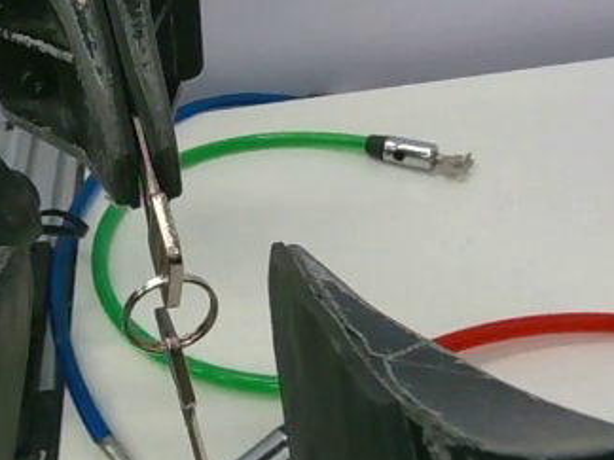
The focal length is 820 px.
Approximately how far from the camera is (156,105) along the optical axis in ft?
0.540

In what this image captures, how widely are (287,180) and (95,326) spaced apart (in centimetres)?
21.2

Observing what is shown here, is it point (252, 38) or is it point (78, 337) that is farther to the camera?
point (252, 38)

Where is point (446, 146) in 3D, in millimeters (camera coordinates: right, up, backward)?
(114, 72, -726)

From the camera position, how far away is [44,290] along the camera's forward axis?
0.589 metres

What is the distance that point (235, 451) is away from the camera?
0.489m

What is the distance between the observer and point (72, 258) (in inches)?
24.46

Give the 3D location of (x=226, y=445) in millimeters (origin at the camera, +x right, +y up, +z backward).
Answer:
(-49, -127, -492)

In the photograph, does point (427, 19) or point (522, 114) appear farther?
point (427, 19)

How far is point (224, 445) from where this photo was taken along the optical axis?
493 millimetres

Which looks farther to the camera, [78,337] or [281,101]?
[281,101]

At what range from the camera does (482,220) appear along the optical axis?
0.647 metres

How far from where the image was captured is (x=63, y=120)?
0.200 m

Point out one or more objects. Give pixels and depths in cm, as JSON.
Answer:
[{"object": "silver key", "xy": [152, 207], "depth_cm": 16.3}]

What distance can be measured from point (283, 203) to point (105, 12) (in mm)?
504

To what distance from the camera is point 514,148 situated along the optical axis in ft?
2.358

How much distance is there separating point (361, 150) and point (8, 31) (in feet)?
1.764

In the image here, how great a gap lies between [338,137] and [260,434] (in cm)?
30.8
